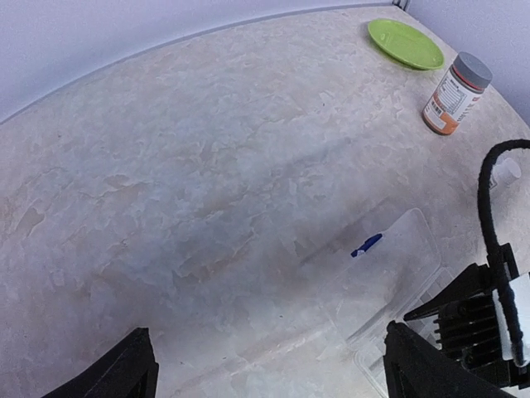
Q: If a horizontal line sweeps up the photo from its bottom edge, which would it touch first, the lid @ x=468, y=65 or the small white bottle @ x=507, y=172?
A: the small white bottle
Q: To drag the lid toward the middle of the image, which side of it do you hold, right or left?
A: left
